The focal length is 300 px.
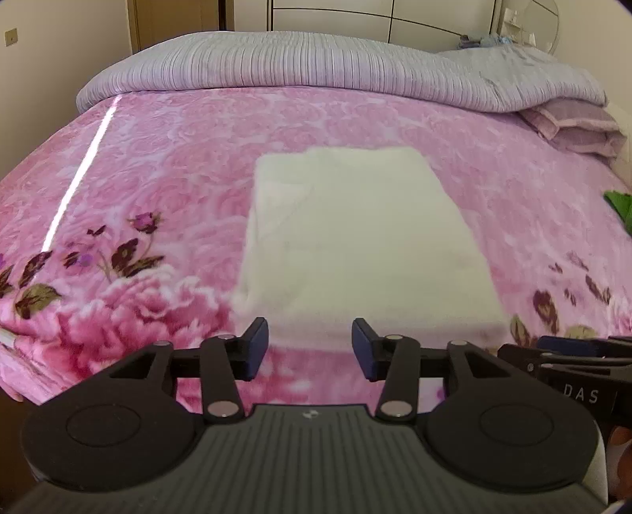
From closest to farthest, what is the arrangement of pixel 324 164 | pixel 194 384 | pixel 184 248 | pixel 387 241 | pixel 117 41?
pixel 194 384, pixel 387 241, pixel 184 248, pixel 324 164, pixel 117 41

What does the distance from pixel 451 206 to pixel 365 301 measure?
0.559 ft

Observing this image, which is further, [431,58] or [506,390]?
[431,58]

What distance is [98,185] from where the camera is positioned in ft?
1.23

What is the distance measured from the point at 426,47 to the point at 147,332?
2.42 m

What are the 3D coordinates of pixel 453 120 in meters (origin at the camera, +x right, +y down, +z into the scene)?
(0.374, -0.366, 0.670)

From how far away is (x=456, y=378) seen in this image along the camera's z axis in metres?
0.07

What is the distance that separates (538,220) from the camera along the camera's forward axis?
39.2 cm

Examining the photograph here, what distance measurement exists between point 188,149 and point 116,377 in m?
0.49

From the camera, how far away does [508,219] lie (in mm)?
385

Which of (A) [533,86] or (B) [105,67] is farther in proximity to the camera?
(B) [105,67]

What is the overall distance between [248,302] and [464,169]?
484mm

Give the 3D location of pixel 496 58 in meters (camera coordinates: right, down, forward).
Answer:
(0.762, -0.824, 0.840)

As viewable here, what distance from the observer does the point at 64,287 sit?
232 millimetres

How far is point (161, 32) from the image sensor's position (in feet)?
4.47

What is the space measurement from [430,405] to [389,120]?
0.60 m

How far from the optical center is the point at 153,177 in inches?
15.54

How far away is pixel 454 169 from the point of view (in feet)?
1.58

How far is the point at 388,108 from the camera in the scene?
2.183ft

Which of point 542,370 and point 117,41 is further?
point 117,41

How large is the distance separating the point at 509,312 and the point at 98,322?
419mm

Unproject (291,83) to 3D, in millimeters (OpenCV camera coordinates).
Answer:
(-66, -491, 724)

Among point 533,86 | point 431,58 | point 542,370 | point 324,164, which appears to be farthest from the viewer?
point 431,58
